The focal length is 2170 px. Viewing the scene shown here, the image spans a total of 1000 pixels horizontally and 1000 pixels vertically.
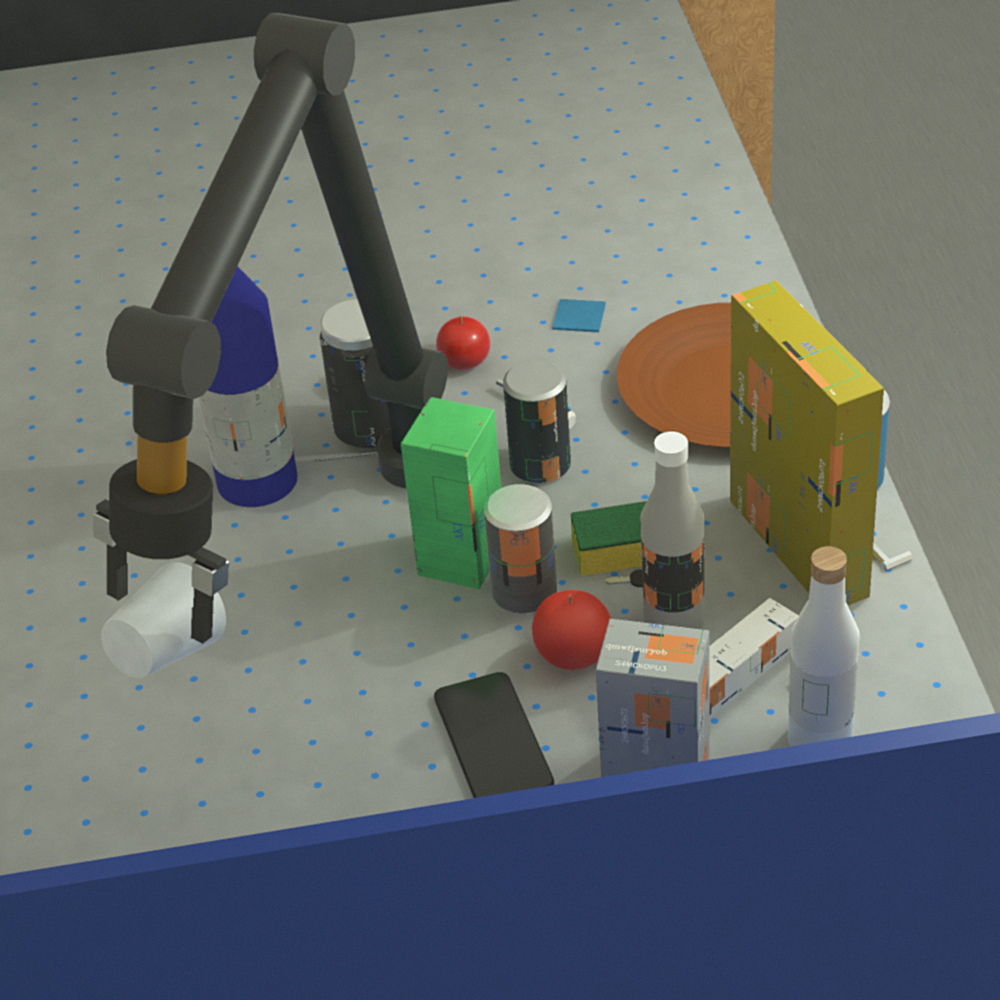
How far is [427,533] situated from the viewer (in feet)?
7.114

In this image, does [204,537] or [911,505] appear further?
[911,505]

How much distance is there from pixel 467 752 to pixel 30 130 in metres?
1.293

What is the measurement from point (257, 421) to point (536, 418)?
28.8 cm

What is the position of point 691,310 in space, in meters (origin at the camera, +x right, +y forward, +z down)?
(0.219, 2.480, -0.217)

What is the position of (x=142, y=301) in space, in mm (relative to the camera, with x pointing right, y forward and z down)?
(-429, 2601, -238)

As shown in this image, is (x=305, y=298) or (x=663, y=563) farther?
(x=305, y=298)

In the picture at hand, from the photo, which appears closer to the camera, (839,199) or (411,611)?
(411,611)

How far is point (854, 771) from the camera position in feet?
5.686

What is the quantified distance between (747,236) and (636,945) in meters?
1.060

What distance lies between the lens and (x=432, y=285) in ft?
8.486

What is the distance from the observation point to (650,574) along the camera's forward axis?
6.815 ft

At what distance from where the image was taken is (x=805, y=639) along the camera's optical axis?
75.12 inches

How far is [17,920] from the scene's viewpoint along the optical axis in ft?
5.560

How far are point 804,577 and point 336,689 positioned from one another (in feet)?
1.564

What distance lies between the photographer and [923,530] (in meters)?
3.245

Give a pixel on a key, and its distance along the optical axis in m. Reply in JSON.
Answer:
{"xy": [631, 579], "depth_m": 2.187}

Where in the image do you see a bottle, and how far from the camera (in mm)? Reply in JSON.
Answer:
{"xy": [248, 403], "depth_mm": 2219}

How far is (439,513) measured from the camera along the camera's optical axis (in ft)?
7.029
